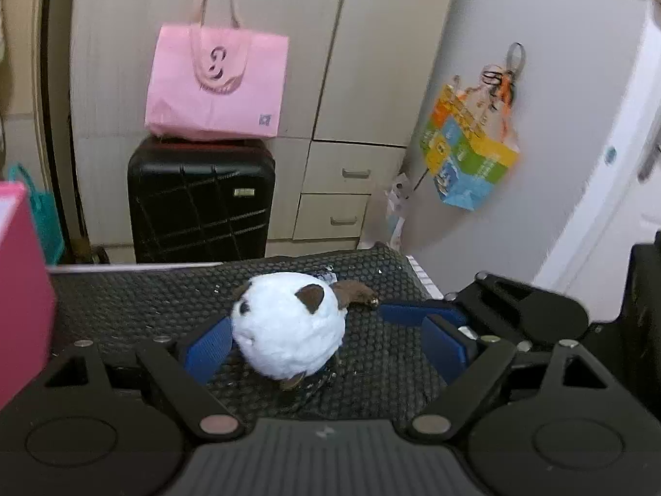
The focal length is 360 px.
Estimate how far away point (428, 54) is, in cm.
98.0
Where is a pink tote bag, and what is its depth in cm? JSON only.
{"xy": [217, 81], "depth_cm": 74.3}
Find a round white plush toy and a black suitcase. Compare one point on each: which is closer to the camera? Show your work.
Round white plush toy: pixel (289, 324), depth ≈ 21.3 cm
Black suitcase: pixel (202, 203), depth ≈ 79.4 cm
Comparison: 21.3 < 79.4
Closer to the camera: round white plush toy
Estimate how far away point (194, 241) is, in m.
0.839
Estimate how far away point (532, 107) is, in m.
0.675
